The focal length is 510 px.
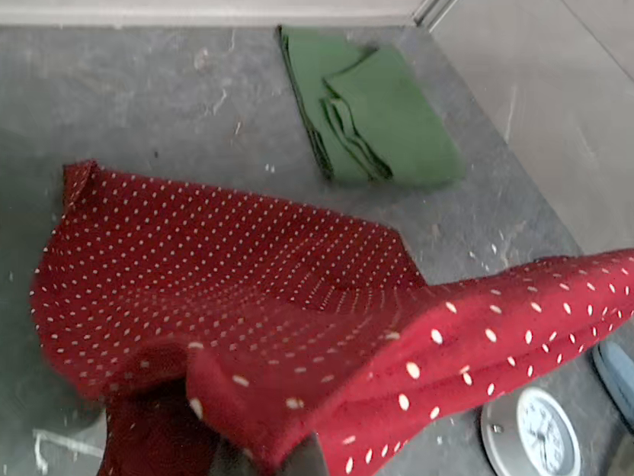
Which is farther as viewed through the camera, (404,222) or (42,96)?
(404,222)

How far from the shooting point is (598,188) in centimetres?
84.1

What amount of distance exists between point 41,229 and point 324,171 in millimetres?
323

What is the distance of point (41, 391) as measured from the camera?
0.378m

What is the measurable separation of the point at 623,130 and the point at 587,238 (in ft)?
0.564

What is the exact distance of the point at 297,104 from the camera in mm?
653

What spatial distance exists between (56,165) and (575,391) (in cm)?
62.5

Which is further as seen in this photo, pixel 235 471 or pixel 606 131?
pixel 606 131

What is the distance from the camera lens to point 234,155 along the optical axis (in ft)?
1.852

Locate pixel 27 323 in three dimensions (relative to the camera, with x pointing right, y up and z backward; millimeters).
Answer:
(-226, -60, -390)

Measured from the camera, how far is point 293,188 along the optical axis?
584 millimetres

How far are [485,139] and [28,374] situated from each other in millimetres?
702

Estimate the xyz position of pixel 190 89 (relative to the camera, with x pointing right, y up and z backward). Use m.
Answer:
(-0.150, 0.165, -0.574)

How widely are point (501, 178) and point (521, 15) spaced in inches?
10.61

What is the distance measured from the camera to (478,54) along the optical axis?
0.916 m

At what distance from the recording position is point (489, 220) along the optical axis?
2.424ft

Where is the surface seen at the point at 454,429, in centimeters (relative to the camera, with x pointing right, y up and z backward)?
(13.1, -16.9, -55.3)

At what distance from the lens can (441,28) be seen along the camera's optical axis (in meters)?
0.952

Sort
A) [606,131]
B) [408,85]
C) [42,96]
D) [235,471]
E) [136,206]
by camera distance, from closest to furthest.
[235,471]
[136,206]
[42,96]
[408,85]
[606,131]

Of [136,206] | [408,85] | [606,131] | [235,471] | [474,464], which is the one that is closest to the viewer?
[235,471]

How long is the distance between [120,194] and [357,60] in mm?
443

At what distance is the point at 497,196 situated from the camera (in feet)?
2.542

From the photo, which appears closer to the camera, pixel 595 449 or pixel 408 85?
pixel 595 449
